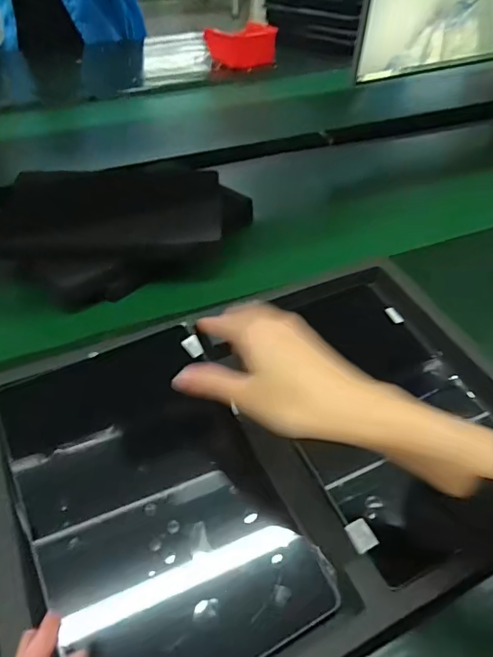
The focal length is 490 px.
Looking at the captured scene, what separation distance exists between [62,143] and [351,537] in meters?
1.037

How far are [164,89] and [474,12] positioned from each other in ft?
2.128

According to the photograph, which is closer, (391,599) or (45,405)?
(391,599)

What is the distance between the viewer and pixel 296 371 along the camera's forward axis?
28.9 centimetres

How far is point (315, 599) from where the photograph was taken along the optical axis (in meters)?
0.317

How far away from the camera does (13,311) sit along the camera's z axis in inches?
22.12

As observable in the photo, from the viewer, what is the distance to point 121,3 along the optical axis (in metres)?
1.366

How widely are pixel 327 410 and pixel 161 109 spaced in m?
1.045

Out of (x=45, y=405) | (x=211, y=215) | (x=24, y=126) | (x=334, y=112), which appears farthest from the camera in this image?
(x=334, y=112)

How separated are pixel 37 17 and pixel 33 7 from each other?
0.079ft

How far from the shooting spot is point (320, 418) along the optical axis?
0.278 metres

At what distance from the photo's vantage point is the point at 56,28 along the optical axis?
4.287 ft

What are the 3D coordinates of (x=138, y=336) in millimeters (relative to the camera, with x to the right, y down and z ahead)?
(-98, 7, 441)

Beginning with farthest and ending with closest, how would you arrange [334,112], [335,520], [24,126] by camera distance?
1. [334,112]
2. [24,126]
3. [335,520]

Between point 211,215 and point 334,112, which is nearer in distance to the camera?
point 211,215

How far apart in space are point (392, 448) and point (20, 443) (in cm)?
50.7

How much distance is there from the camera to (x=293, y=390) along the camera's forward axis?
28.5cm

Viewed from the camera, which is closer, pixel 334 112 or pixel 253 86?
pixel 253 86

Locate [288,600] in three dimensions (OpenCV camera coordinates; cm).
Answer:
(2.7, 17.7, 31.5)

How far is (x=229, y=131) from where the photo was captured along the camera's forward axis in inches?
46.86

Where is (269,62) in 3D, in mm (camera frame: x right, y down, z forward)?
(57, -642, 1170)

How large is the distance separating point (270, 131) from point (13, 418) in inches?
36.77

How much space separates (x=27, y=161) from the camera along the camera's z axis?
105.3 cm
